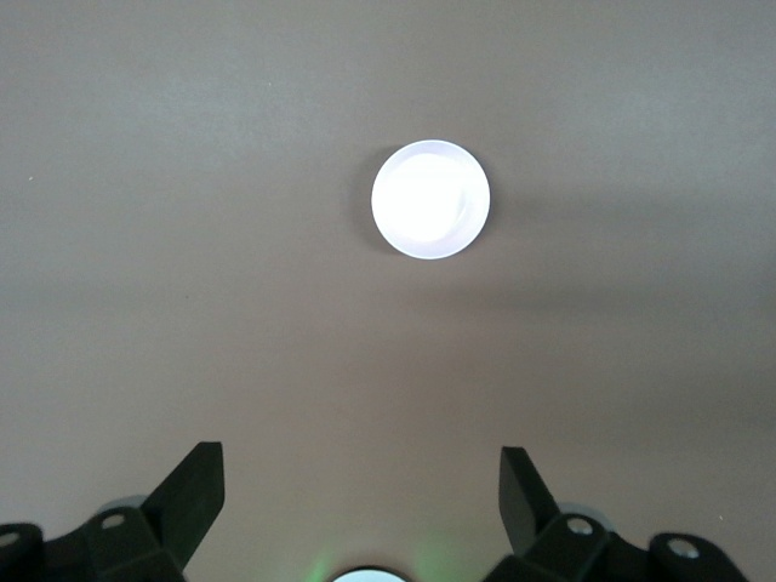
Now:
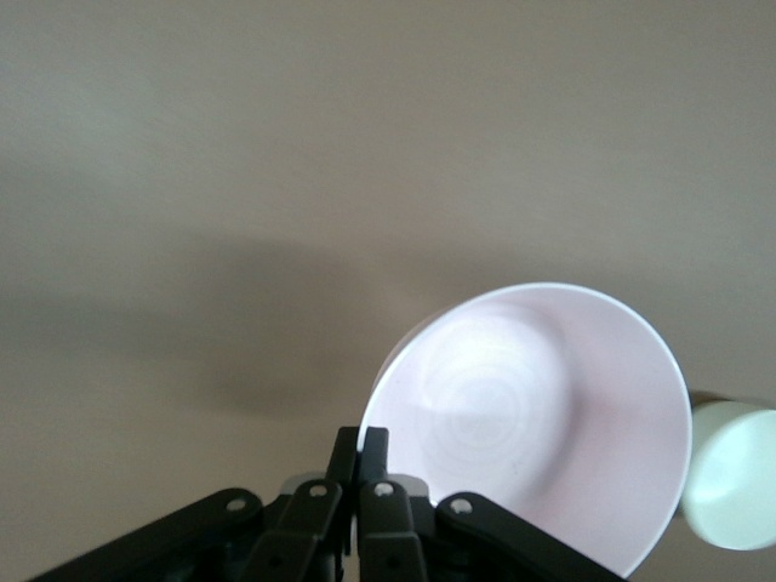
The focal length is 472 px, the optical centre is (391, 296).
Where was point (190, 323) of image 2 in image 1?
[513, 229]
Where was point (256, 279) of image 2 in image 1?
[550, 197]
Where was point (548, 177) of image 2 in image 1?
[738, 97]
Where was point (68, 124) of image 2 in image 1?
[443, 123]
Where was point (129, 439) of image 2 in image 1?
[481, 303]
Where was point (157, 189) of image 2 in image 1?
[491, 152]
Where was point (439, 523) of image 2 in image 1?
on the gripper
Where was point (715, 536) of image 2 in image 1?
out of view
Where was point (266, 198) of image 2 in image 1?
[553, 146]
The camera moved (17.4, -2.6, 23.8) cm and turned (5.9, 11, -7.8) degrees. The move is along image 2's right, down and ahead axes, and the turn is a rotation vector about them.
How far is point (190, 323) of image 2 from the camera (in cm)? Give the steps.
In image 1: (513, 229)
Lens distortion: small
Without the rotation = (513, 229) rotated by (-5.9, -11, 7.8) degrees = (424, 290)
Parallax in x = 424 - 190 = 234 px
Pixels from centre = 424 - 391 = 33 px
Depth = (focal length * move right - pixels from centre * move ahead) / parallax = (472 * 17.4 - 33 * 23.8) / 234 = (8212.8 - 785.4) / 234 = 7427.4 / 234 = 31.7 cm
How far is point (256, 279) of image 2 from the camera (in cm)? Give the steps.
In image 1: (550, 197)
Lens distortion: small
Without the rotation = (550, 197) rotated by (-5.9, -11, 7.8) degrees = (461, 265)
Parallax in x = 461 - 256 = 205 px
Pixels from centre = 461 - 391 = 70 px
Depth = (focal length * move right - pixels from centre * move ahead) / parallax = (472 * 17.4 - 70 * 23.8) / 205 = (8212.8 - 1666) / 205 = 6546.8 / 205 = 31.9 cm
